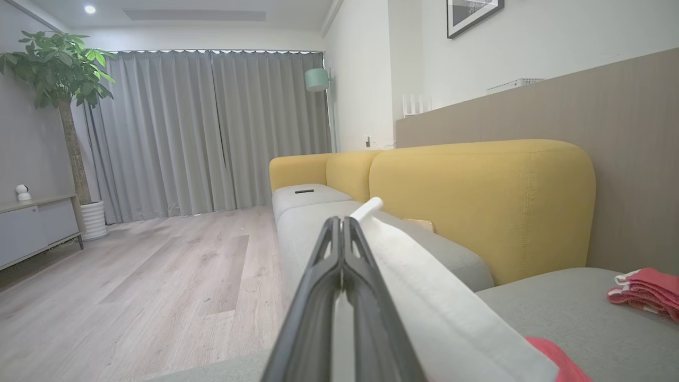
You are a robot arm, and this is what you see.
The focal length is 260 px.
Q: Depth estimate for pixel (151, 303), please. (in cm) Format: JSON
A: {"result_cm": 128.0}
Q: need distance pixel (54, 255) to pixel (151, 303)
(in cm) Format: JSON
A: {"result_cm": 171.7}
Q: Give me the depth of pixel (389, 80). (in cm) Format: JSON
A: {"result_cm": 195.3}
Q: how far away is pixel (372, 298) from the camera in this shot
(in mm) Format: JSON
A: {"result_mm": 69}
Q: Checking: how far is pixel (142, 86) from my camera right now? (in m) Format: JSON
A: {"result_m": 3.097}
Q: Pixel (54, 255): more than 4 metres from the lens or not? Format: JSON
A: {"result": false}
